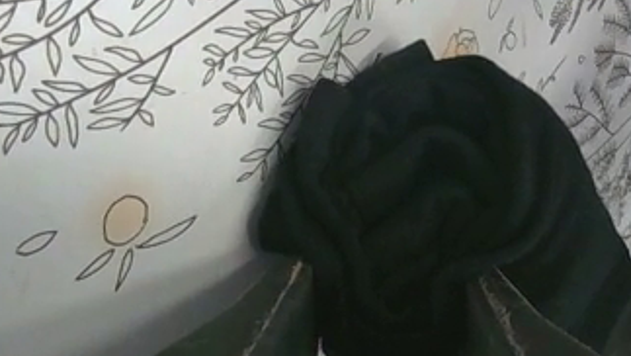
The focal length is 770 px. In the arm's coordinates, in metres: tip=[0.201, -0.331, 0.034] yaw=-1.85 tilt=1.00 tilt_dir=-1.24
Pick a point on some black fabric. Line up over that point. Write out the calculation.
Black fabric: at (428, 175)
Going straight down, the gripper lands at: (386, 270)
Offset right in the picture ~ 0.003 m
Offset up in the picture ~ 0.021 m
Picture right, in the arm's axes = (cos(yaw), sin(yaw)) = (cos(-1.85), sin(-1.85)) = (-0.276, -0.961)
Picture up, in the arm's axes = (-sin(yaw), cos(yaw)) = (0.961, -0.276)
Move = offset right * picture right + offset up * picture up = 0.003 * (-0.276, -0.961) + 0.021 * (0.961, -0.276) = (0.019, -0.009) m
Goal = tip + move = (0.201, -0.331) + (0.019, -0.009) = (0.220, -0.340) m
Distance to move = sqrt(0.019**2 + (-0.009)**2) = 0.021 m
Lined up already (within 0.02 m)? 0.021 >= 0.02, so no
